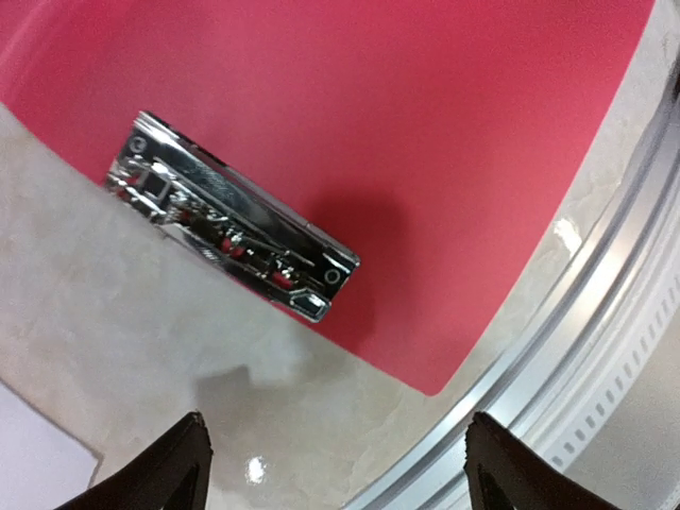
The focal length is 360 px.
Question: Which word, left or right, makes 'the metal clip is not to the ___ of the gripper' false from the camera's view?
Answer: left

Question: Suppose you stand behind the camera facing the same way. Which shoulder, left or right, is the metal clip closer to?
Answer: left

